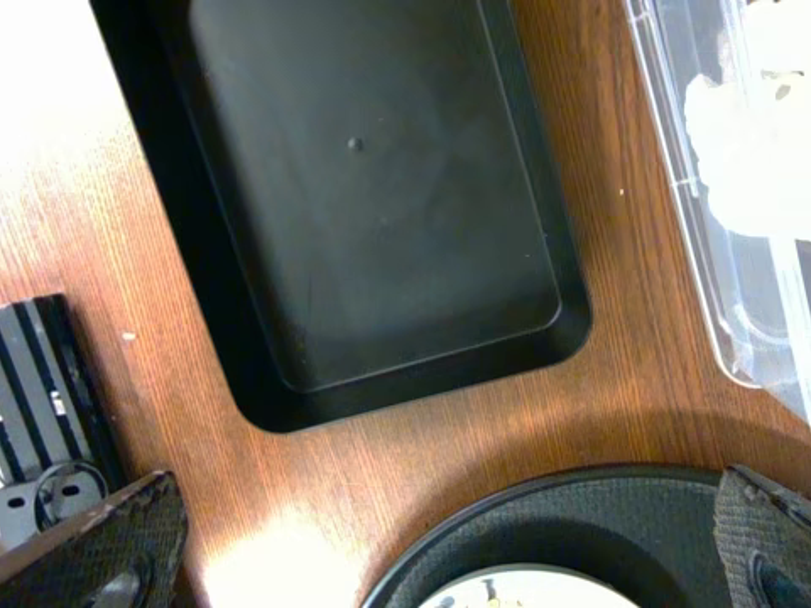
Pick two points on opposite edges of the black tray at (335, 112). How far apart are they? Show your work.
Real span ≈ 19.6 cm
Opposite edges: (171, 224), (538, 121)
Span in pixels = sqrt((538 - 171)^2 + (224 - 121)^2) = 381 px
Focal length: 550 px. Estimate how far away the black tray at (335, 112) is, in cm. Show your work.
Distance = focal length * real span / span in pixels = 550 * 19.6 / 381 = 28.3 cm
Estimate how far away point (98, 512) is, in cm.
7.6
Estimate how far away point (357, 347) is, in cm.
31.5
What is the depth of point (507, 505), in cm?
32.0
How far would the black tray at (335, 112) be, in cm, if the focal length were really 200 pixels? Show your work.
Distance = focal length * real span / span in pixels = 200 * 19.6 / 381 = 10.3 cm
